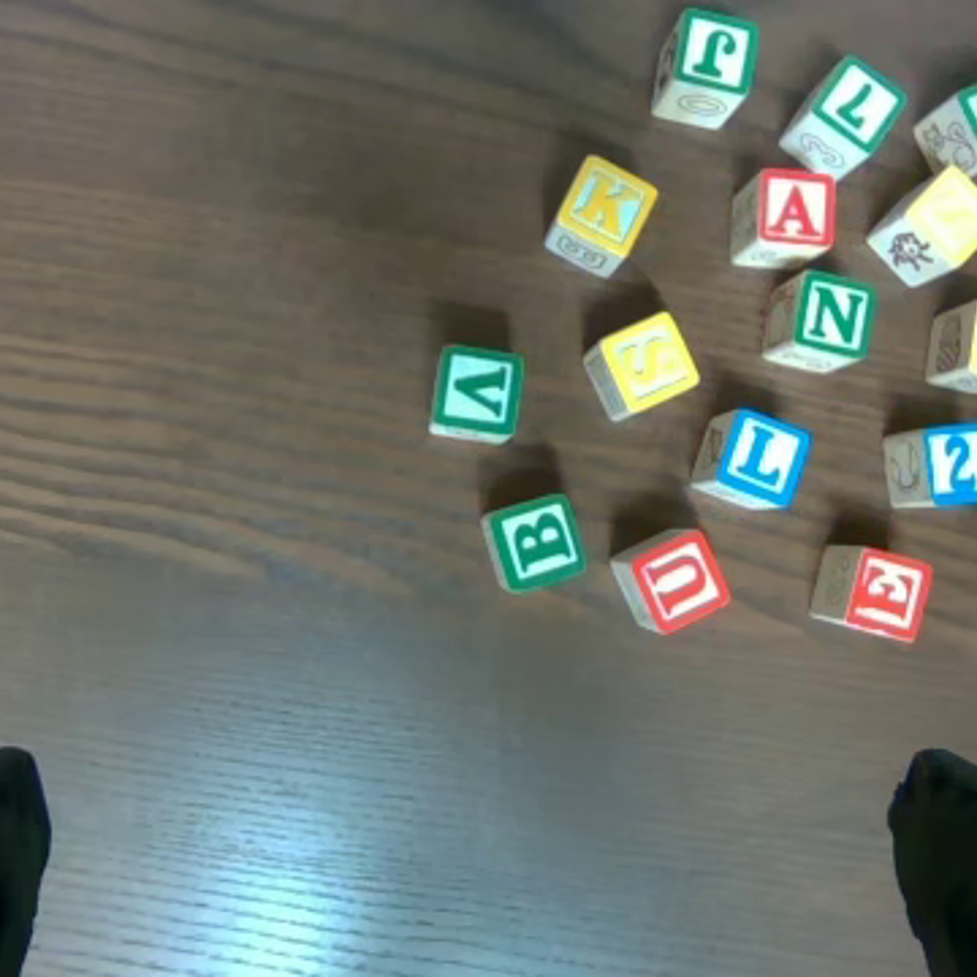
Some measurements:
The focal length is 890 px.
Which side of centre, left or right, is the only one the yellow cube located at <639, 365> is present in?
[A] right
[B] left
A
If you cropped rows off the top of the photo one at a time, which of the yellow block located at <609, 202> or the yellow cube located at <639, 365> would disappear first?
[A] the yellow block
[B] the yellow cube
A
